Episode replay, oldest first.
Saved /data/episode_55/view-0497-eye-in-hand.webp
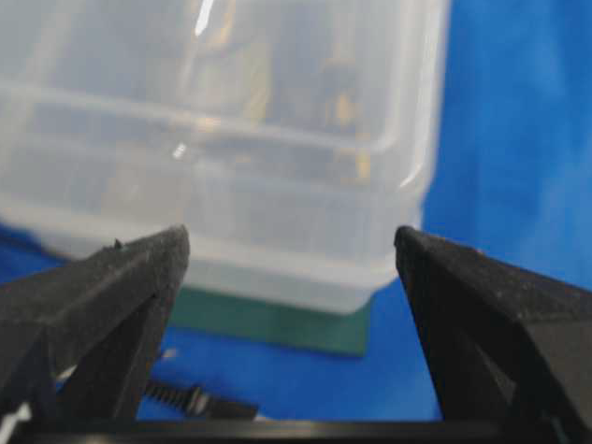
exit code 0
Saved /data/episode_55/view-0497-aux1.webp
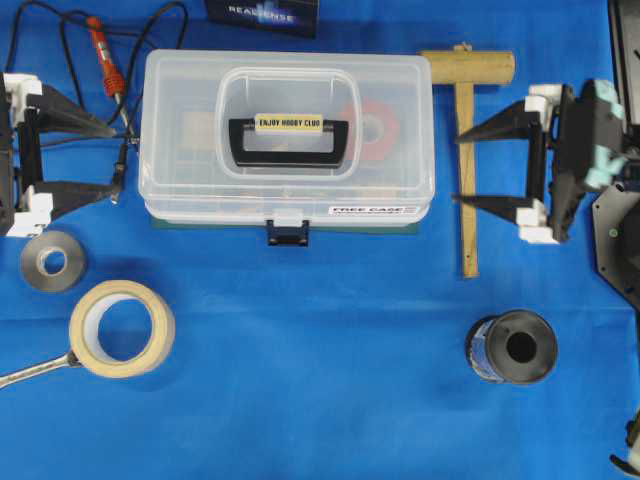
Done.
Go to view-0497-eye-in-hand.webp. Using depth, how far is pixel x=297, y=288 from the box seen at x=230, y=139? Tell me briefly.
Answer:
The distance is about 11.8 centimetres.
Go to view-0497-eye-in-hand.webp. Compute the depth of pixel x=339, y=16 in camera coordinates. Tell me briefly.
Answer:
38.5 centimetres or so.
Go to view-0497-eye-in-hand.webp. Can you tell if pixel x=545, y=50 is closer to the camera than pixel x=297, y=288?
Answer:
No.
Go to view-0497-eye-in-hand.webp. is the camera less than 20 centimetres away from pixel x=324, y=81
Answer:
No.
